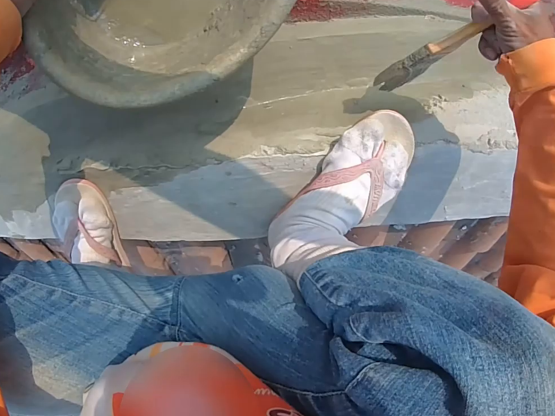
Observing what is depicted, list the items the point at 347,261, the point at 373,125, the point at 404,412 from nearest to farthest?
the point at 404,412, the point at 347,261, the point at 373,125

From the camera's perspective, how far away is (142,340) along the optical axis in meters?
0.276

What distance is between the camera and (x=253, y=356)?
0.763 ft

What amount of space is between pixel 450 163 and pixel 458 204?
10.1cm

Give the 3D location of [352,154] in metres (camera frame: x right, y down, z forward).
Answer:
(0.082, -0.060, 0.376)

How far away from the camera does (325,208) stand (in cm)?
39.2

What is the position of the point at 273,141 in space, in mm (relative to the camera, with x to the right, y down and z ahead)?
(-5, -79, 410)

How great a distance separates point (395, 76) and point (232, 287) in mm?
270

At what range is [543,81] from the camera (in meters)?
0.214

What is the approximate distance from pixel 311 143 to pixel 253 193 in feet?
0.335

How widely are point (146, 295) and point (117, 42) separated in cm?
27.6

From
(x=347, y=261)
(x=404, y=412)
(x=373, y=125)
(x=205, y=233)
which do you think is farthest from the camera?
(x=205, y=233)

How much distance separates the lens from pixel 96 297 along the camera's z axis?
0.911 feet

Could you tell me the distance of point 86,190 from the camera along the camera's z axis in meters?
0.417

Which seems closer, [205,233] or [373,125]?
[373,125]

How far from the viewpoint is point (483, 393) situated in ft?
0.354

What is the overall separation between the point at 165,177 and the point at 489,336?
15.13 inches

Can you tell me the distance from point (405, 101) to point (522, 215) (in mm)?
236

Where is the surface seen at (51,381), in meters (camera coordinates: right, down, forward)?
(-0.196, 0.147, 0.224)

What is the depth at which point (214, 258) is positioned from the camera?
0.779 m

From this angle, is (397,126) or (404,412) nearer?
(404,412)

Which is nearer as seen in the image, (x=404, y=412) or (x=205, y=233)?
(x=404, y=412)

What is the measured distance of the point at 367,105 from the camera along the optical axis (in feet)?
1.442
